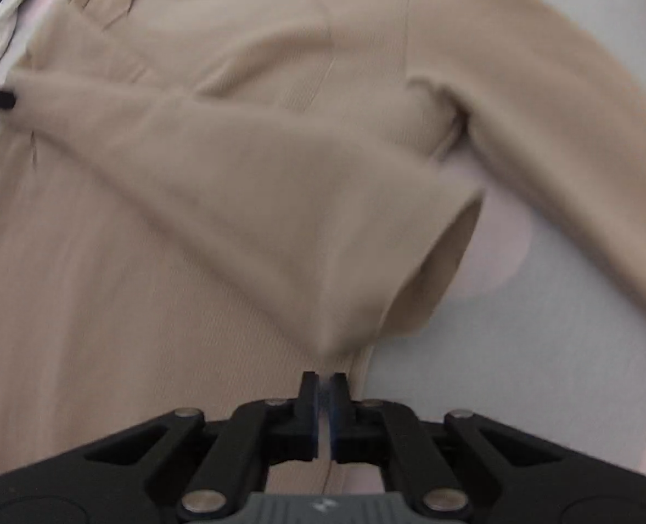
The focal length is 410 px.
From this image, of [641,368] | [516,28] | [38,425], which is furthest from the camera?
[38,425]

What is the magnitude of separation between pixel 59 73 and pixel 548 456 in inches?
13.67

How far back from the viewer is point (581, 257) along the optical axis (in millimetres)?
164

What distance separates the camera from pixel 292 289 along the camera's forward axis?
168 mm

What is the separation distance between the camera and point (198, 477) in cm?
6.2

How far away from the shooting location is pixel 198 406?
186mm

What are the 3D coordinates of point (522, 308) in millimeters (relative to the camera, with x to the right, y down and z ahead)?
(89, 20, 166)

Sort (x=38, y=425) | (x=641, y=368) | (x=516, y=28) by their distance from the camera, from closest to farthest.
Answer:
(x=641, y=368) < (x=516, y=28) < (x=38, y=425)

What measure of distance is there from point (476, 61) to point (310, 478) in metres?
0.22

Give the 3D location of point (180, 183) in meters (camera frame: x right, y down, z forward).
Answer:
(-0.070, -0.039, 0.192)

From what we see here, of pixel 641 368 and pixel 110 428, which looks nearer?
pixel 641 368

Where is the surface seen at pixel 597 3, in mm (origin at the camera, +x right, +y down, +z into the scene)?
(193, -189, 198)

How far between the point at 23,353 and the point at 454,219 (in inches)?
10.67

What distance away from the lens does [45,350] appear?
0.21 m

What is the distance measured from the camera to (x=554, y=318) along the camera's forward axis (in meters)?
0.16

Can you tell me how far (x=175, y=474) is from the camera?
0.07 meters

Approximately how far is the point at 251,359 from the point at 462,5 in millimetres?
223

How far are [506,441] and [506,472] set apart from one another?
0.055 ft

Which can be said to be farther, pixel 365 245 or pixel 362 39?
pixel 362 39

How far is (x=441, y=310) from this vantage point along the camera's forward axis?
174 mm

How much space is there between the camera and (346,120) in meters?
0.20

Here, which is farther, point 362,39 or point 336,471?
point 362,39

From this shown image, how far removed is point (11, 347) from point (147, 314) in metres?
0.13
